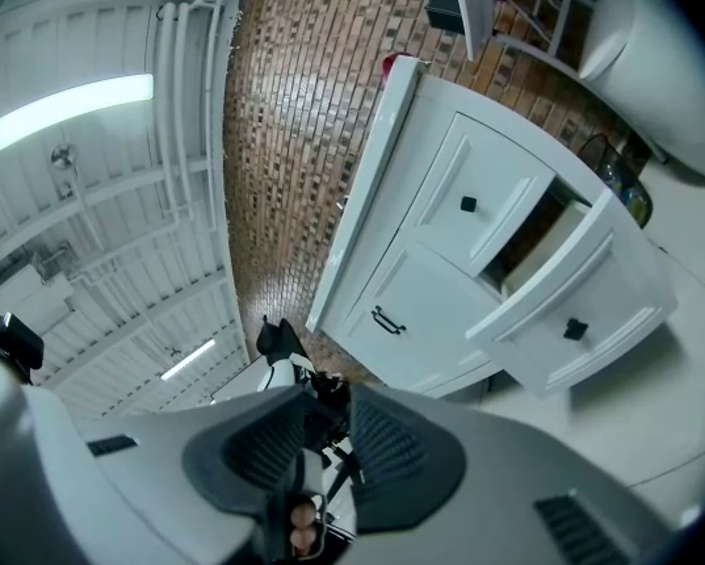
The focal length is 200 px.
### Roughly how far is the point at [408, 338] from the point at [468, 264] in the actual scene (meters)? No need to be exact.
0.28 m.

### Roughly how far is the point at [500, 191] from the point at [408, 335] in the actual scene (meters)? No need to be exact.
0.40 m.

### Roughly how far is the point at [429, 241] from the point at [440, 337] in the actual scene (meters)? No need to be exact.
0.25 m.

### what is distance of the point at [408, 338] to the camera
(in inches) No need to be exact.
21 in.

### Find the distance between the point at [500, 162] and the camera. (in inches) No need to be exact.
9 in.

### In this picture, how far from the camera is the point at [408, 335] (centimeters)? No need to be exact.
53 cm.

